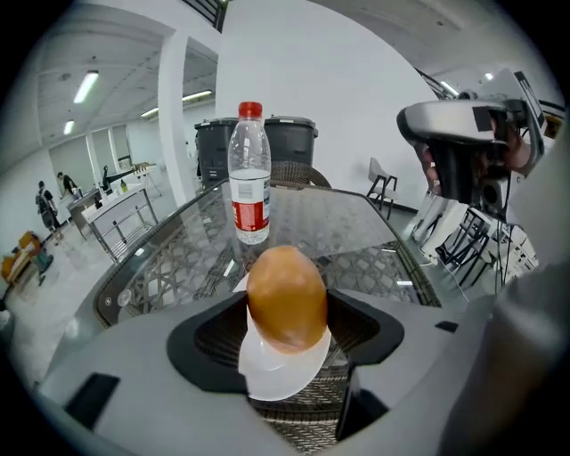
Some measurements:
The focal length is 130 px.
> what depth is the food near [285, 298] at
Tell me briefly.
81 mm.
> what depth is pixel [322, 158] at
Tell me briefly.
1912 mm.
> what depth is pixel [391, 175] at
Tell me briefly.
1867 mm.
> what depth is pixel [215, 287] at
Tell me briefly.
178 mm.
